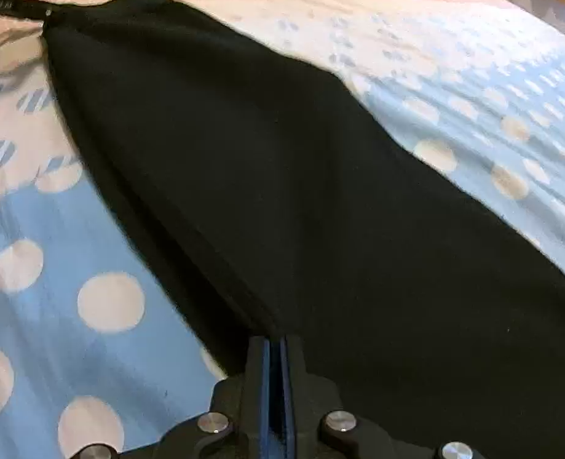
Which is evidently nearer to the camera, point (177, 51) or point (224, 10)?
point (177, 51)

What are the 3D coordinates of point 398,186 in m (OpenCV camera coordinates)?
(0.061, -0.023, 0.191)

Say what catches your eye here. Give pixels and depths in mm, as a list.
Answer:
- bed (31, 292): 143 mm

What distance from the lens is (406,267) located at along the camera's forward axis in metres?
0.160

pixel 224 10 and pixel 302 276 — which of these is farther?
pixel 224 10

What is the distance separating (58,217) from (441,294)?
188 millimetres

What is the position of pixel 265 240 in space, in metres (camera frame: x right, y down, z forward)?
(-0.007, 0.005, 0.159)

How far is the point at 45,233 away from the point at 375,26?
0.401 metres

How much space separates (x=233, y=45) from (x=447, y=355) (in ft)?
0.770

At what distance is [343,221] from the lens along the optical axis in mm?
169

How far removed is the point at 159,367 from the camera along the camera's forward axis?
13.3 centimetres

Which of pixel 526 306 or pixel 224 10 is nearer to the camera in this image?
pixel 526 306

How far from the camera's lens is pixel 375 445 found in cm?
6.7

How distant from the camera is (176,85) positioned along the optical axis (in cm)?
22.1

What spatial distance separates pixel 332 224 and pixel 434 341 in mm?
68

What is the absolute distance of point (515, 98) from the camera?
34.3cm

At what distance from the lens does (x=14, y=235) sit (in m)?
0.159

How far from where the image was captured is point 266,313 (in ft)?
0.455
